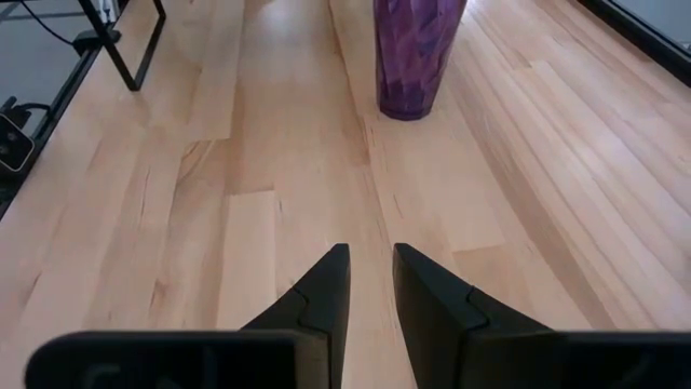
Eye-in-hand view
Along the approach vector, what's the offset from the TCP to the purple tumbler? Reply in plain English.
Along the tool axis, the purple tumbler sits beyond the tool tip by 24.3 centimeters.
how much sideways and how much vertical for the gripper to target the purple tumbler
Reply in plain English.
To center the purple tumbler on the tool axis, the gripper moves 5.2 centimeters to the right and 9.0 centimeters up.
